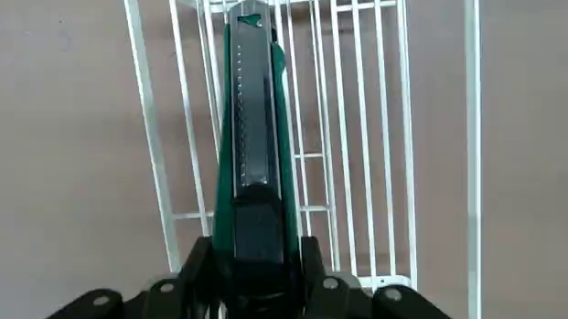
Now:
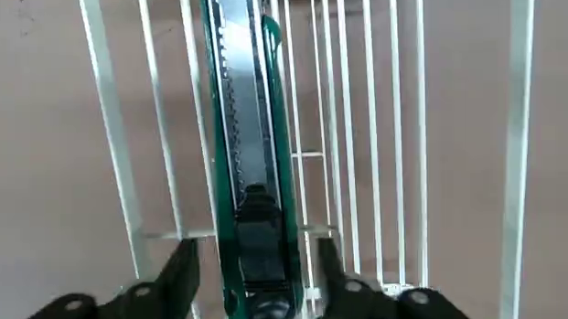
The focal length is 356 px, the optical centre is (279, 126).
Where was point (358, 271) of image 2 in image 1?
[353, 264]
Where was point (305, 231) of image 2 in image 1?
[305, 226]
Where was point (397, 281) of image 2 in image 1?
[388, 274]
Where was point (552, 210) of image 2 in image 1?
[527, 208]
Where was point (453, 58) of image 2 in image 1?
[433, 72]
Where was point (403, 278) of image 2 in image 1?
[394, 270]
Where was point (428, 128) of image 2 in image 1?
[413, 133]
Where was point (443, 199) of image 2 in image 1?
[428, 198]
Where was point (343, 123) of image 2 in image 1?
[338, 129]
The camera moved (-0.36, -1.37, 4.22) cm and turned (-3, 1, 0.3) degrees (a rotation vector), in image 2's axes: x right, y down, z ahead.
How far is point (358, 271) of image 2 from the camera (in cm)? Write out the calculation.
Match in image 1: (353, 264)
Lens distortion: small
With the camera's turn undone = (353, 264) rotated by (3, -1, -0.3) degrees = (346, 242)
Disparity in y = 242 - 271 = -29 px
Pixels from centre = 242 - 126 = 116 px
Depth = (focal length · move down - pixels from centre · move ahead) / disparity = (356 · (-1.37) - 116 · 4.22) / (-29) = (-487.72 - 489.52) / (-29) = -977.24 / (-29) = 33.7 cm
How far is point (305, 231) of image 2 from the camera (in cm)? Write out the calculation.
Match in image 1: (305, 226)
Lens distortion: small
With the camera's turn undone = (305, 226) rotated by (3, -1, -0.3) degrees = (299, 206)
Disparity in y = 206 - 231 = -25 px
Pixels from centre = 206 - 126 = 80 px
Depth = (focal length · move down - pixels from centre · move ahead) / disparity = (356 · (-1.37) - 80 · 4.22) / (-25) = (-487.72 - 337.6) / (-25) = -825.32 / (-25) = 33.0 cm
